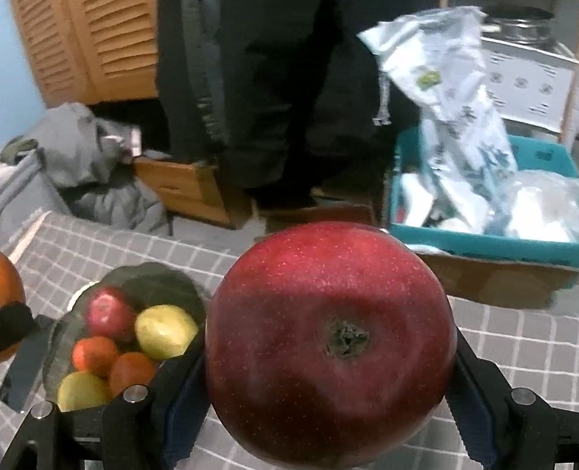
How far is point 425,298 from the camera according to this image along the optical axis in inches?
2.89

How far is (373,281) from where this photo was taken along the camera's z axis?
0.235 feet

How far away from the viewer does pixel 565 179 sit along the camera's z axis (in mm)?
373

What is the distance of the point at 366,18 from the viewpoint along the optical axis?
0.45 metres

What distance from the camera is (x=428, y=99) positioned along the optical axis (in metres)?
0.42

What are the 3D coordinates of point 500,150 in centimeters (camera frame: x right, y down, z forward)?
(37.0, -15.3, 52.2)

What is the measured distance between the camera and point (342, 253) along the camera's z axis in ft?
0.25

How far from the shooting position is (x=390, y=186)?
57.1 centimetres

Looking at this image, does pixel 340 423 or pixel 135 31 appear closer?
pixel 340 423

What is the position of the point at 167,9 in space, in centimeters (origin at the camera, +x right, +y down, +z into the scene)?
(-23.9, -41.5, 52.2)

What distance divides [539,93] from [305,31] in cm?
46.5

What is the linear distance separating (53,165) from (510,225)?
101.9cm

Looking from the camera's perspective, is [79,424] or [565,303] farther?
[565,303]

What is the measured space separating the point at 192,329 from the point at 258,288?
0.984 ft

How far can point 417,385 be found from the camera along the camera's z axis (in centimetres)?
6.7

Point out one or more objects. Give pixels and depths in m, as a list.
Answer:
- bowl (158,281): 0.429 m
- big red apple (330,346): 0.066 m

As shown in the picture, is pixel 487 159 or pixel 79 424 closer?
pixel 79 424
